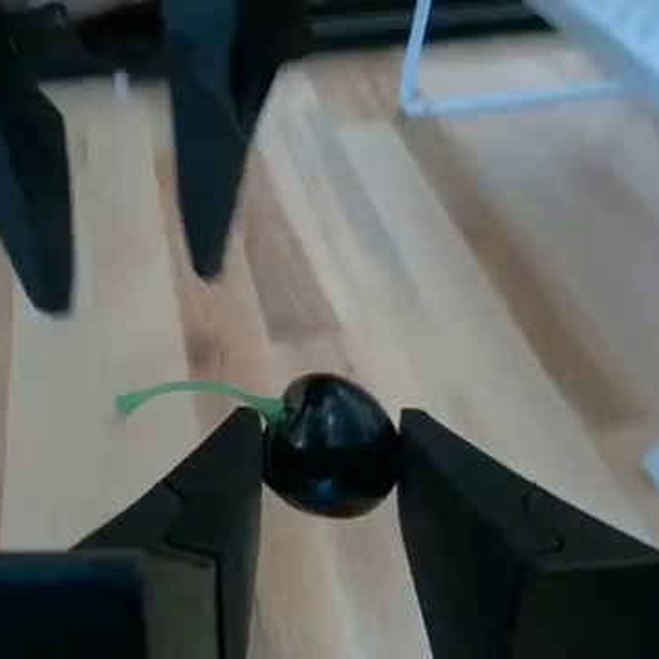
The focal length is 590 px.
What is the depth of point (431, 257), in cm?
34.6
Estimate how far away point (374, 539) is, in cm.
24.3
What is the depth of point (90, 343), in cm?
30.4
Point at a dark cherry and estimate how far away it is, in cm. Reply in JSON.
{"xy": [332, 442], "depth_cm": 9.3}
